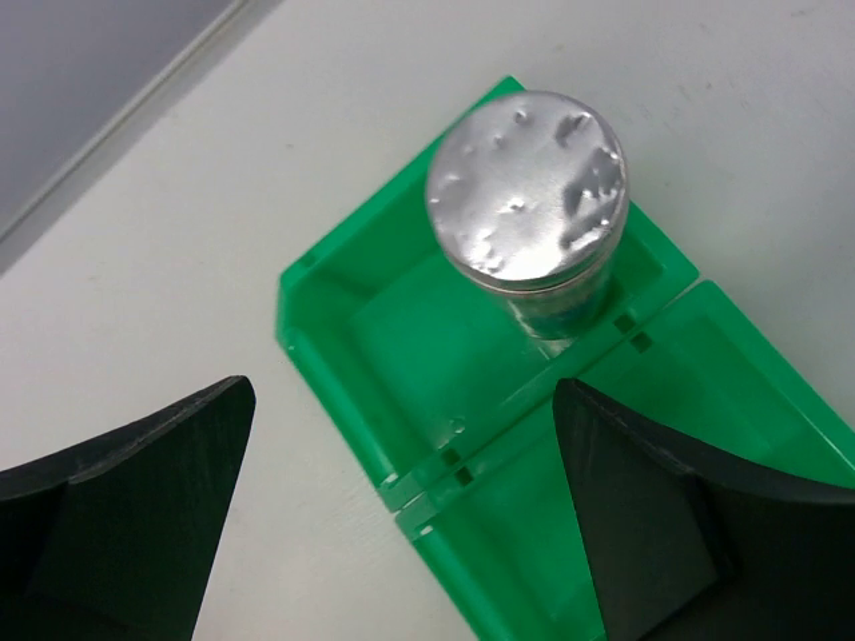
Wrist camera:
> Which is closer to the gripper's jaws: the silver-lidded jar at (528, 187), or the green bin at (341, 307)?
silver-lidded jar
